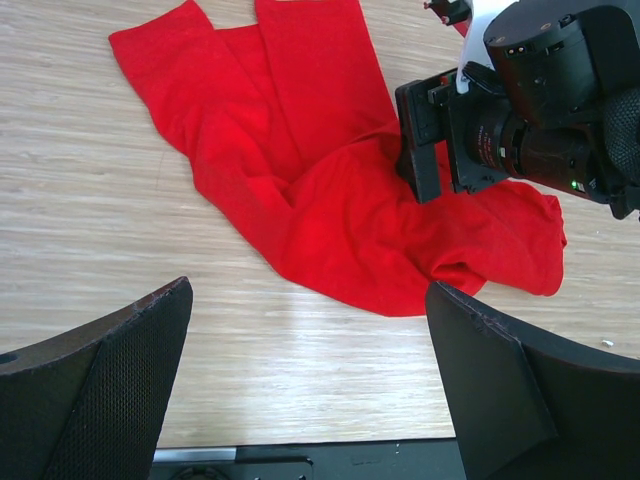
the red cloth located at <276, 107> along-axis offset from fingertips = 285mm.
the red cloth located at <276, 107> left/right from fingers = Left 40mm.
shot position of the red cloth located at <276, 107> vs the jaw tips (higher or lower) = Higher.
